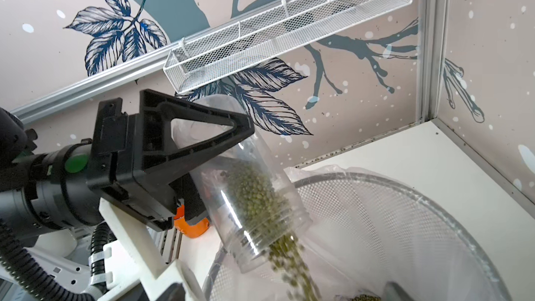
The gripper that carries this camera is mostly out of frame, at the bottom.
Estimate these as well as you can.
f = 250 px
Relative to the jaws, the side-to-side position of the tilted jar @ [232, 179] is 36 millimetres left.
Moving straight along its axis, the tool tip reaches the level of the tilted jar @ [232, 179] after 87 millimetres.
